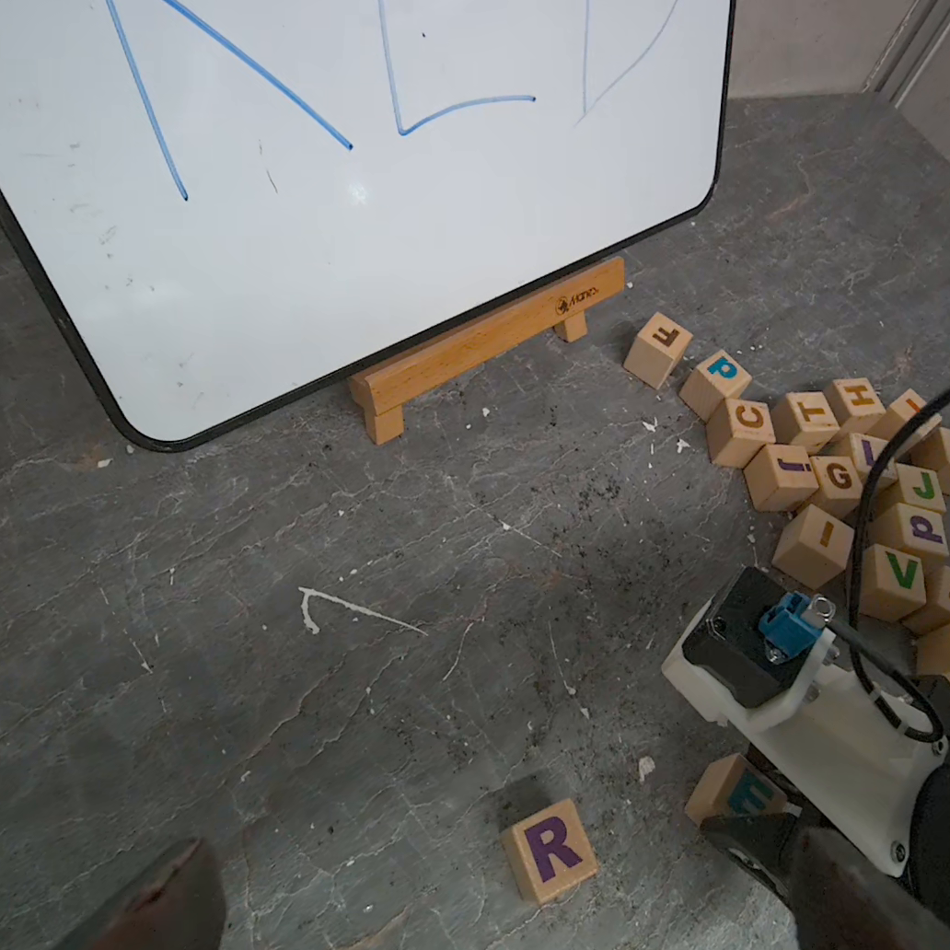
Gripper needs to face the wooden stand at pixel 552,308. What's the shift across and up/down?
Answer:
Getting the TCP in line with the wooden stand at pixel 552,308 takes 2.9cm right and 3.1cm up.
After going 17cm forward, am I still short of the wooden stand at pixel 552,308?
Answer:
yes
